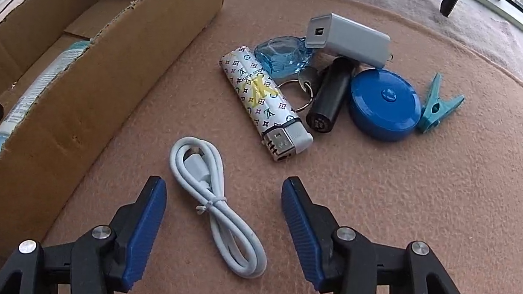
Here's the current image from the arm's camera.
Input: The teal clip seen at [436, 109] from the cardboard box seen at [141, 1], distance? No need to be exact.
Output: 8 inches
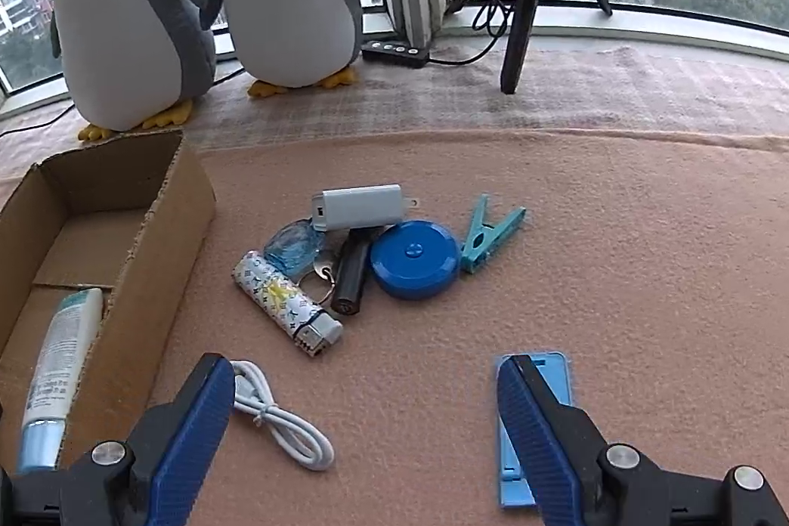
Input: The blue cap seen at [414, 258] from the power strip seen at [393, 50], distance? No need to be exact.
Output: 10 inches
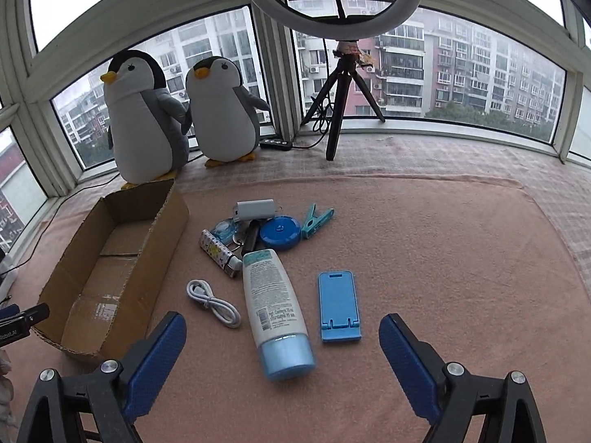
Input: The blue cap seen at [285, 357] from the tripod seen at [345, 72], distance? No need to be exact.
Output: 18 inches
